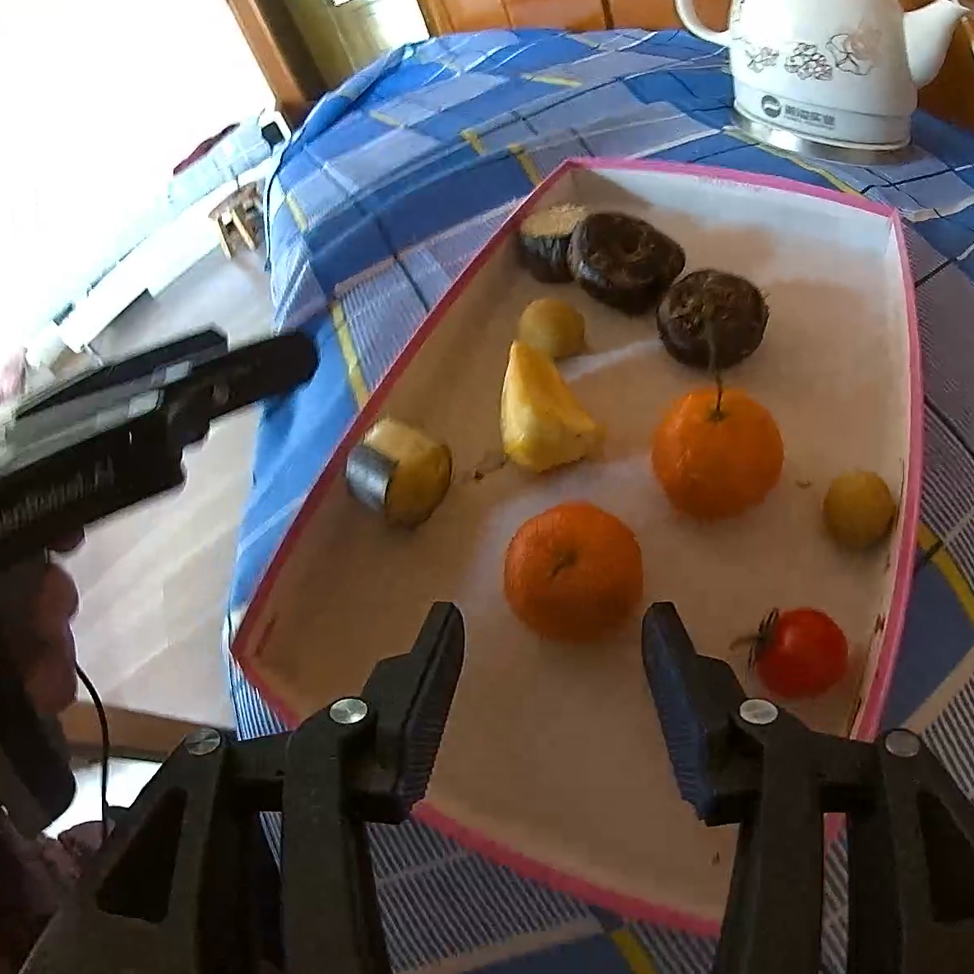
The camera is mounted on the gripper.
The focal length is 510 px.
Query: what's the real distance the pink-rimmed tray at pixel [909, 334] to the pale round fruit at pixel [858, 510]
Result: Roughly 3.0 inches.
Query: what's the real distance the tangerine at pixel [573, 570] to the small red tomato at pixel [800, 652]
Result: Roughly 2.5 inches.
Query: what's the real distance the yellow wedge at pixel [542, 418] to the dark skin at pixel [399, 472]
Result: Roughly 2.0 inches.
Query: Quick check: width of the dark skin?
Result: Roughly 1.4 inches.
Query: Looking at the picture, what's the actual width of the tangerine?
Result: Roughly 1.5 inches.
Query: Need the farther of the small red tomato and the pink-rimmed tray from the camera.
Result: The pink-rimmed tray.
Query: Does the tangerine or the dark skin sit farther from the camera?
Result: The dark skin.
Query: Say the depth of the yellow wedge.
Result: Roughly 6.1 inches.
